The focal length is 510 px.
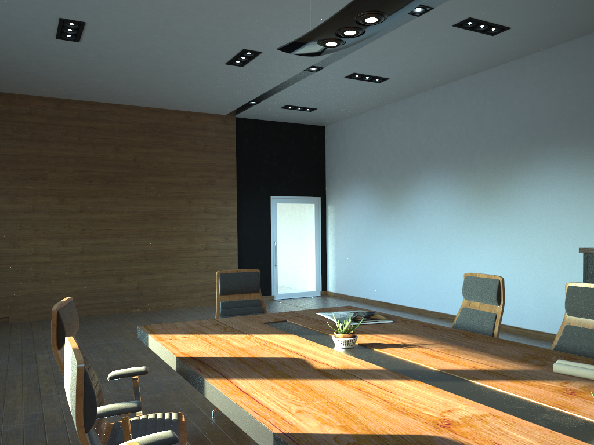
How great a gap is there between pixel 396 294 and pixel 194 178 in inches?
171

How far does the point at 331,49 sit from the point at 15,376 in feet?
14.7

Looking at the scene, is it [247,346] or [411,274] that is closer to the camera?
[247,346]

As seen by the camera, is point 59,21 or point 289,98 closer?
point 59,21

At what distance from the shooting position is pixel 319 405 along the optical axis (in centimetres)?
193

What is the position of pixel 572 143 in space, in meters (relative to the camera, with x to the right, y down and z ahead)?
(3.34, -1.24, 6.24)

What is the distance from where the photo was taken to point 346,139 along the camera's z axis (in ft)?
34.5

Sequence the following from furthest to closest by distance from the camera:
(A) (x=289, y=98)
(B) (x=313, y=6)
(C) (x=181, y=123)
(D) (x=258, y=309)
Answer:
(C) (x=181, y=123)
(A) (x=289, y=98)
(B) (x=313, y=6)
(D) (x=258, y=309)

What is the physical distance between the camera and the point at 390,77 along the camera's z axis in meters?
7.66

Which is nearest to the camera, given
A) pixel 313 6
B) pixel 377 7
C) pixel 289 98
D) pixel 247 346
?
pixel 377 7

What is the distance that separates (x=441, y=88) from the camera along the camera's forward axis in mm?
8143

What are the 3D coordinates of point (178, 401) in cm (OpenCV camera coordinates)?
(-101, 133, 440)

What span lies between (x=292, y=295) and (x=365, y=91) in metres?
4.54

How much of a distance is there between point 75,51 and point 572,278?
22.2 feet

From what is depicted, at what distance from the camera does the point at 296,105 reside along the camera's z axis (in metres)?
9.34

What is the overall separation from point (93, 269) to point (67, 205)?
1.18 metres

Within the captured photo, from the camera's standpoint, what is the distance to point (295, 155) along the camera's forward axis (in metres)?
10.9

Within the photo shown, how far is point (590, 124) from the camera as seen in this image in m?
6.04

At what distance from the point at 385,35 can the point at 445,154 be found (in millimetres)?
2687

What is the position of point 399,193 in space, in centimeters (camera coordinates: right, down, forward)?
(181, -94, 909)

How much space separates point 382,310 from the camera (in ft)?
29.9

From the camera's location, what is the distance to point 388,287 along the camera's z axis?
9.44m

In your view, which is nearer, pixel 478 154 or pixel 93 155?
pixel 478 154
